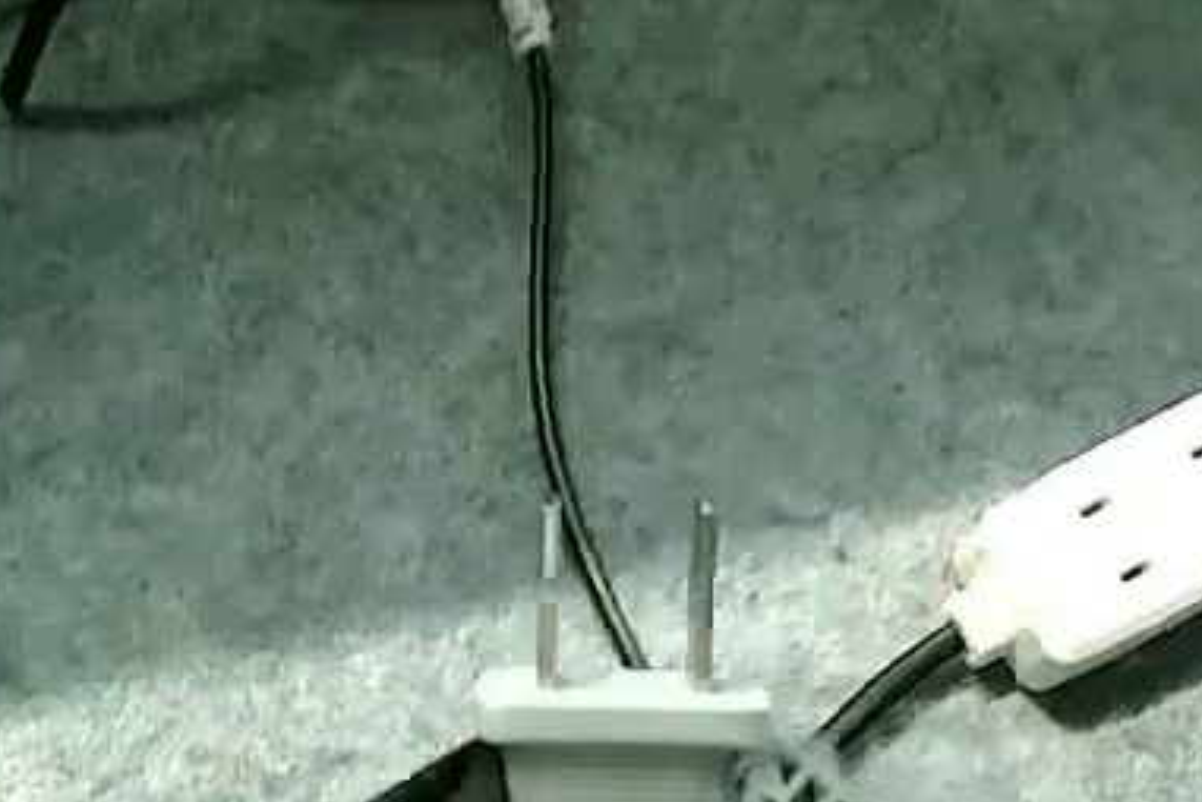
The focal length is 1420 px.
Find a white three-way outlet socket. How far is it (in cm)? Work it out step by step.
Position in the image: (1127, 538)
Endpoints: (1065, 462), (1162, 632)
Size in the image = √((1162 − 1065)² + (632 − 462)²) = 196 px
True size ≈ 3.1 cm
Distance = focal length × true size ÷ size in the image = 1420 × 3.1 ÷ 196 = 22.5 cm
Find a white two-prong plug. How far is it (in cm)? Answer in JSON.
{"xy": [616, 787], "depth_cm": 11.9}
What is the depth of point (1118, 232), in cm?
27.2
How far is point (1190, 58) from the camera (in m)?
0.288
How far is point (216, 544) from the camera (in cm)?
23.0
